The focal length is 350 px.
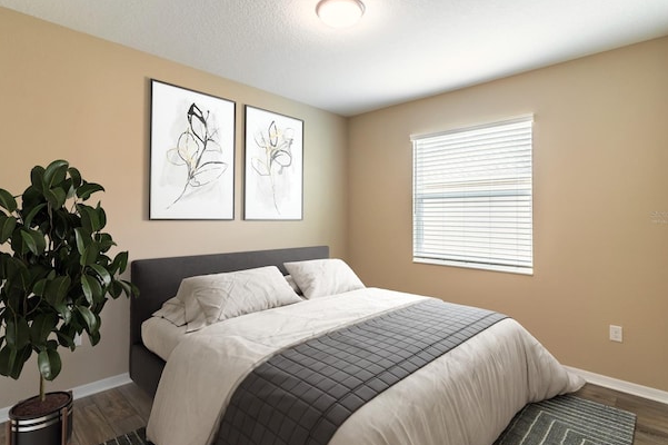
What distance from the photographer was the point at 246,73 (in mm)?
3121

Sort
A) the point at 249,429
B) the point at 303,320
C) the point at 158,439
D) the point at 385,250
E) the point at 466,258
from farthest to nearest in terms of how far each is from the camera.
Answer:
the point at 385,250 > the point at 466,258 > the point at 303,320 > the point at 158,439 > the point at 249,429

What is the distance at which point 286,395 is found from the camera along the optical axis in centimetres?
143

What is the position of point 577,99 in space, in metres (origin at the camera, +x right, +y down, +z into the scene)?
(1.96, -0.99, 2.79)

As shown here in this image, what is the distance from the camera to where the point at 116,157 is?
2612 mm

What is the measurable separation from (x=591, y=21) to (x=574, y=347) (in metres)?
2.42

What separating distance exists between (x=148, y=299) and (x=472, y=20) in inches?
118

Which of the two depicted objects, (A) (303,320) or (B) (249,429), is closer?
(B) (249,429)

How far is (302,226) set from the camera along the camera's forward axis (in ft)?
13.0

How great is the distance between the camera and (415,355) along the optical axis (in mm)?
1740

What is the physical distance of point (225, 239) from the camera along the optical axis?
10.7ft

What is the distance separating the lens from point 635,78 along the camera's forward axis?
2.54 metres

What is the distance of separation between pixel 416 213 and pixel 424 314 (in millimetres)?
1661

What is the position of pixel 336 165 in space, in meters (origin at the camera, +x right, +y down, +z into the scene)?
(0.03, -0.72, 4.35)

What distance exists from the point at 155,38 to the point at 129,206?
4.09ft

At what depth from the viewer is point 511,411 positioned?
202 cm

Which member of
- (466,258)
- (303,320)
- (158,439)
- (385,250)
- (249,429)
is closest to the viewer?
(249,429)

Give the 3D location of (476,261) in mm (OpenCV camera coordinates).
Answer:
(1401, 386, 3434)

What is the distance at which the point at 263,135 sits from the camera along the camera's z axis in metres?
3.52

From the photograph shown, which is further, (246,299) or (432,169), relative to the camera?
(432,169)

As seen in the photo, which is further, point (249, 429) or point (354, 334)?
point (354, 334)

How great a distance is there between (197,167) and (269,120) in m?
0.95

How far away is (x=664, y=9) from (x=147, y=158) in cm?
367
